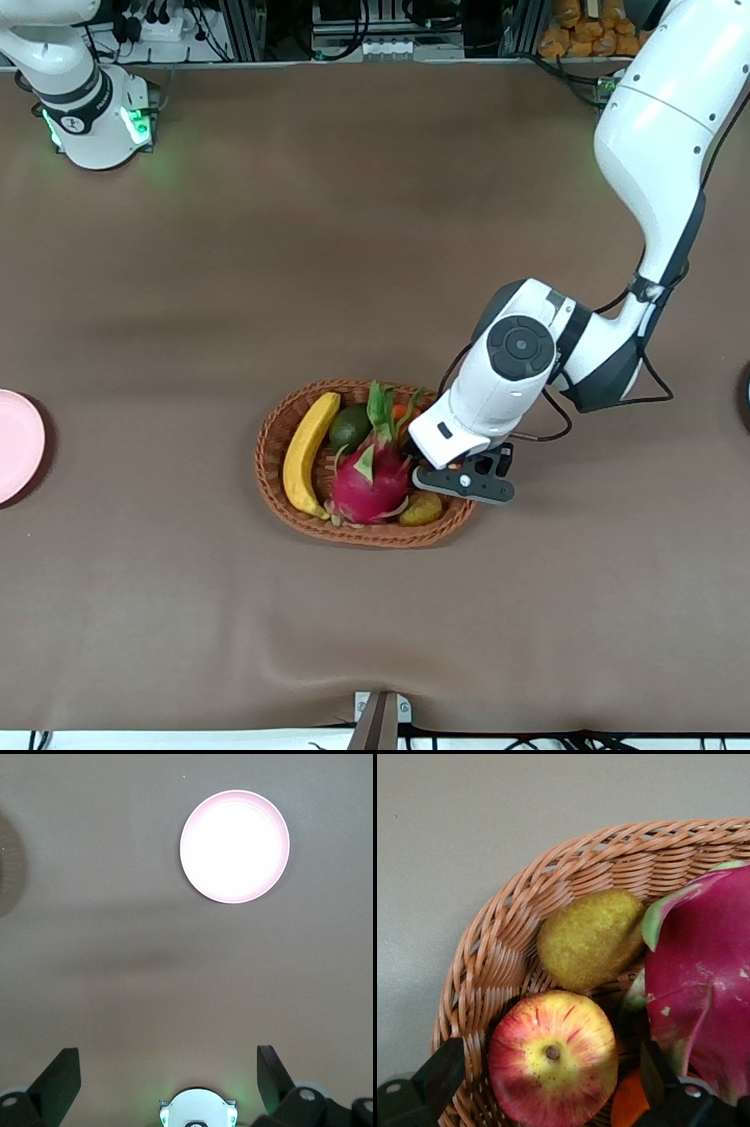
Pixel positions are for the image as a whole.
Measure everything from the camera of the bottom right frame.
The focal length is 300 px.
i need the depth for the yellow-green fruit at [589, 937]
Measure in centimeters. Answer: It's about 15.8 centimeters away.
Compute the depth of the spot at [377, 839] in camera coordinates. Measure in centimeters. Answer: The depth is 21.4 centimeters.
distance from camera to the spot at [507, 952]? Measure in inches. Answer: I'd estimate 6.7 inches.
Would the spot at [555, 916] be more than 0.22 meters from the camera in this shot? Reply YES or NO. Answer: NO.
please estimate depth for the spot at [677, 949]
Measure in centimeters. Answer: Roughly 14.0 centimeters from the viewpoint.
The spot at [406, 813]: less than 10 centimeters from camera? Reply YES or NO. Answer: NO.
